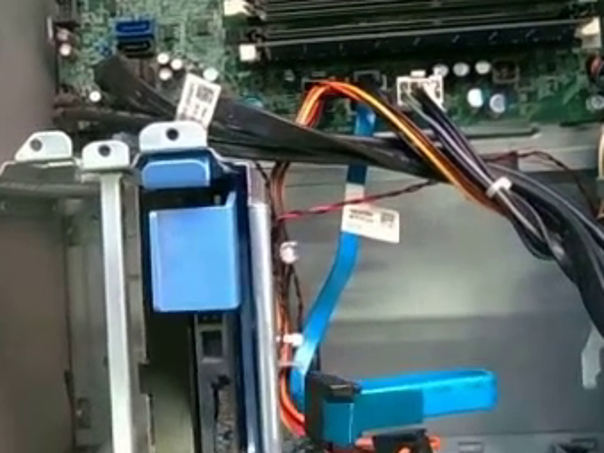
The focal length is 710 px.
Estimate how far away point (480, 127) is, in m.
0.310
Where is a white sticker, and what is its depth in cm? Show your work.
Pixel: (371, 222)
Edge pixels: (343, 216), (399, 227)
Size in pixels = √((399 - 343)² + (227 - 216)²) = 57 px
Physical size ≈ 2.3 cm
Depth = focal length × physical size / size in pixels = 710 × 2.3 / 57 = 28.6 cm
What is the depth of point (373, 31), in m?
0.305
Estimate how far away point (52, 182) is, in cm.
22.1
